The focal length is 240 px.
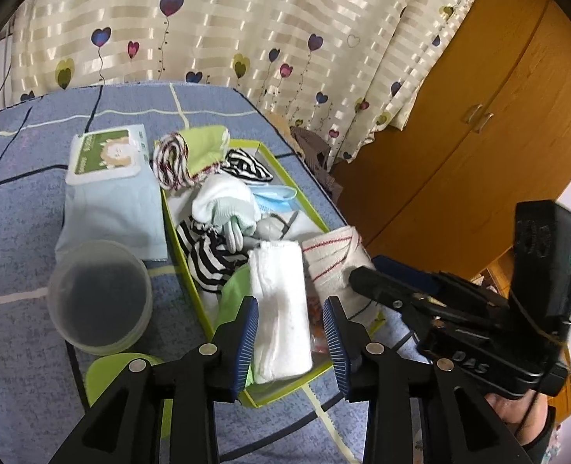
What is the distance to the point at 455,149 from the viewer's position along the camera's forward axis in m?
0.680

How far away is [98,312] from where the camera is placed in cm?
9.9

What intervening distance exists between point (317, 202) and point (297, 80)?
60.5 cm

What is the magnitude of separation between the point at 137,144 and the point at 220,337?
183 mm

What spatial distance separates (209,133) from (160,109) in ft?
0.763

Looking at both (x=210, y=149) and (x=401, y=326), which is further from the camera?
(x=401, y=326)

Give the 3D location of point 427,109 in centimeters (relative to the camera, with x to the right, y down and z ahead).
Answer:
(55.2, -48.8, 72.6)

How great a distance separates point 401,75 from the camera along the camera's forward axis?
2.166ft

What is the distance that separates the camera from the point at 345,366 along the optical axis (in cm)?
7.1

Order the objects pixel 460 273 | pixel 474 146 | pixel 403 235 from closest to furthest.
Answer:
pixel 474 146
pixel 460 273
pixel 403 235

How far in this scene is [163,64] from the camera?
45.3 centimetres

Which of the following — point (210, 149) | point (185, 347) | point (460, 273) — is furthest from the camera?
point (460, 273)

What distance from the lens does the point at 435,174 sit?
2.512 ft

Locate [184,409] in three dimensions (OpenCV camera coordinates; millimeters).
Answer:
(-28, 48, 48)

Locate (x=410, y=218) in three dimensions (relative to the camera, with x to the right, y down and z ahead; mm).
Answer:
(511, -59, 888)

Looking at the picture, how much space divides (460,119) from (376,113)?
0.336m

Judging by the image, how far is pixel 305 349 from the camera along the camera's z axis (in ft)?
0.523

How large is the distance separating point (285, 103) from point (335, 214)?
2.040 feet

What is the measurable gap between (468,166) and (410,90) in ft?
1.201

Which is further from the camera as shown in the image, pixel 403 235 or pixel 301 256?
pixel 403 235

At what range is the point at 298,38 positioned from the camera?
0.554 m

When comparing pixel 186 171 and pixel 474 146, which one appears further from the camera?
pixel 474 146

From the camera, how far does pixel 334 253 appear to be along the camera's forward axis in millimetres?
168
